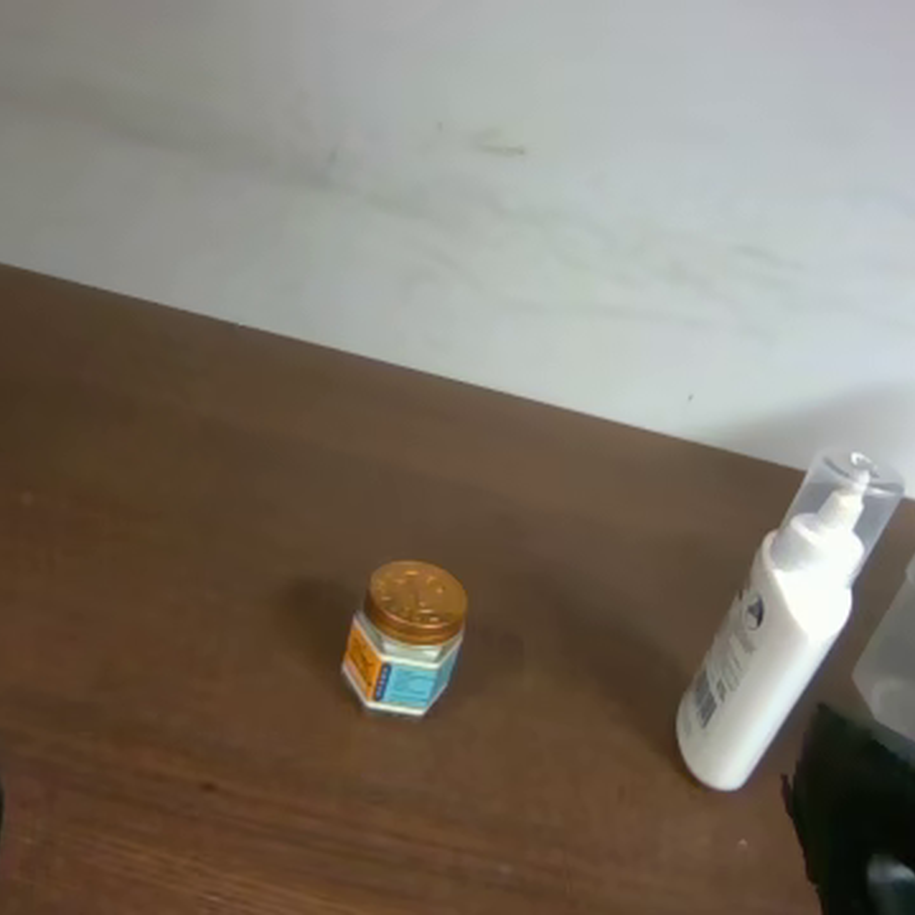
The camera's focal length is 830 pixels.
Input: Is the white bottle offset to the left relative to the end effector?
Output: no
Input: If the robot picked up the small gold-lidded jar, would it need to carry it left or right to reach the white bottle?
Output: right
